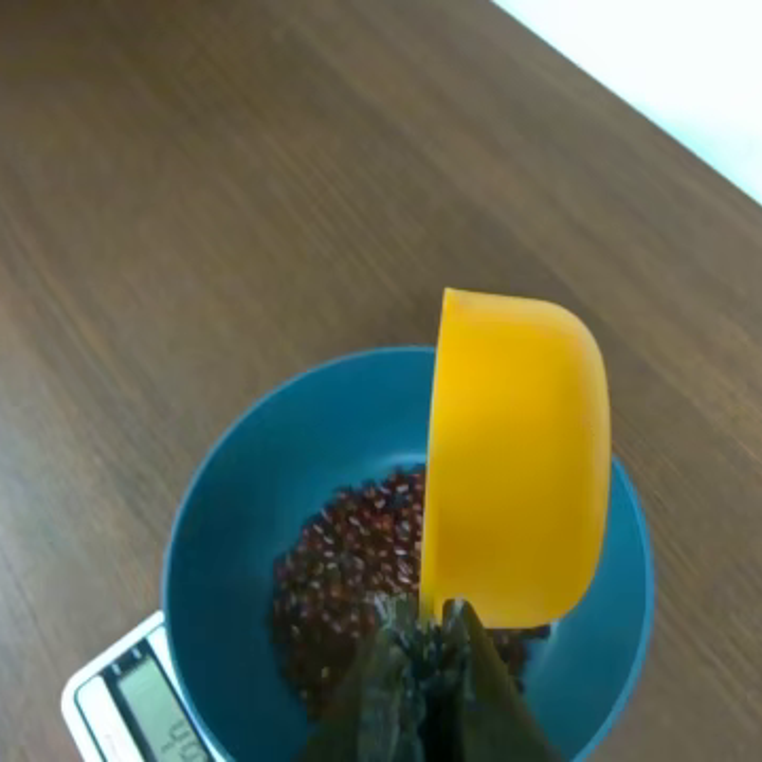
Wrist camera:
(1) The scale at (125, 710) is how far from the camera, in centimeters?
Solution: 29.1 centimeters
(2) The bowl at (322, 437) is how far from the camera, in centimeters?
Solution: 29.6 centimeters
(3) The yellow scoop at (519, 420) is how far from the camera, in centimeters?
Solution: 10.7 centimeters
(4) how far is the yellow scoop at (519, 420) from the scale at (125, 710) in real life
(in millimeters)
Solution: 270 millimeters
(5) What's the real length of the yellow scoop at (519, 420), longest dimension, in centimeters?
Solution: 5.6 centimeters
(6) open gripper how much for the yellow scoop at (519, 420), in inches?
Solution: 1.2 inches
